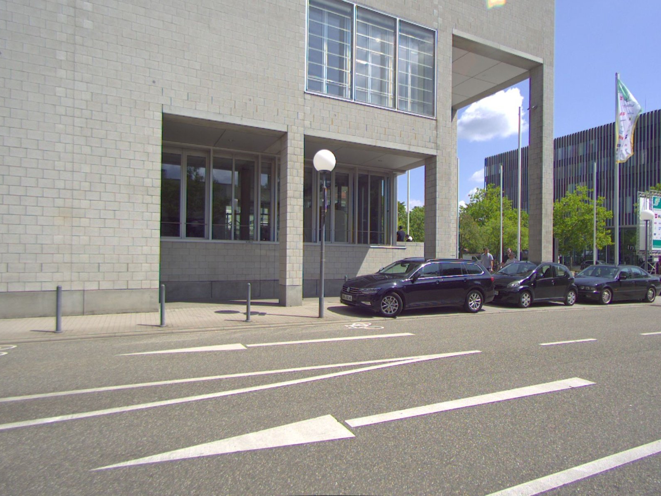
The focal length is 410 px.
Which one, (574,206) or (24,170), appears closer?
(24,170)

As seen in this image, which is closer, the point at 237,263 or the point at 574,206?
the point at 237,263

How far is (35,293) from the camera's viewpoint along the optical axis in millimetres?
9006

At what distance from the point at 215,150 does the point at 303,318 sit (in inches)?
284

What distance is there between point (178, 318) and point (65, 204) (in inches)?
144

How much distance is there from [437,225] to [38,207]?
36.9ft

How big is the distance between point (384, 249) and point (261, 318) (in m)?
8.15

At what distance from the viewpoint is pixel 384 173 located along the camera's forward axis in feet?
54.4

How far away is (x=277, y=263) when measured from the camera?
39.3 ft

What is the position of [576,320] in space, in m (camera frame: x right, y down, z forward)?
(5.80, 1.65, 9.51)

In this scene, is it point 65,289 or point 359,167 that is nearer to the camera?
point 65,289

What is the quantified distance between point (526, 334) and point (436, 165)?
764 cm

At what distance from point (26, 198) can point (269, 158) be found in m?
7.41

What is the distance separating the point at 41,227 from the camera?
9073 millimetres

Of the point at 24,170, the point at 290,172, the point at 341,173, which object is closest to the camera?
the point at 24,170

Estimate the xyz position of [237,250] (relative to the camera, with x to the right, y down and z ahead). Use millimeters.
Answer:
(-3085, 70, 13549)

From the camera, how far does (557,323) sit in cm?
915

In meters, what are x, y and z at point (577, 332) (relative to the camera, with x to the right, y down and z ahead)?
(4.85, 1.59, 7.92)

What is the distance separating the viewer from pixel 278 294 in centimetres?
1194

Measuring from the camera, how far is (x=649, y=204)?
23387 mm

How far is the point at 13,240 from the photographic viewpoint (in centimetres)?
884

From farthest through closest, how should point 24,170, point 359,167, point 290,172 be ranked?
1. point 359,167
2. point 290,172
3. point 24,170

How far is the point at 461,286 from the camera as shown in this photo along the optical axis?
11446 mm
